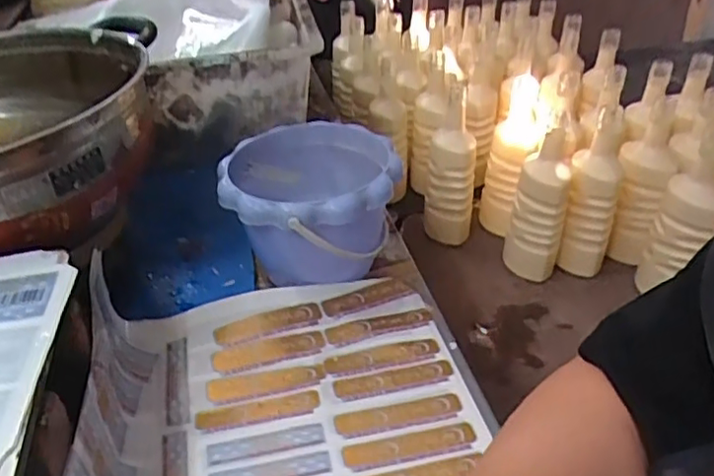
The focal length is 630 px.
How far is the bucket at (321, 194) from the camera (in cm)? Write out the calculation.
Opposite edges: (217, 176), (402, 176)
True span ≈ 16.7 cm
Span in pixels = 402 − 217 = 185 px
Depth = focal length × true span / span in pixels = 630 × 16.7 / 185 = 56.9 cm
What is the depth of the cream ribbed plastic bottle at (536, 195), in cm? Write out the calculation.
Opposite edges: (559, 126), (524, 279)
True span ≈ 23.1 cm
Span in pixels = √((559 − 524)² + (279 − 126)²) = 157 px
Depth = focal length × true span / span in pixels = 630 × 23.1 / 157 = 92.7 cm
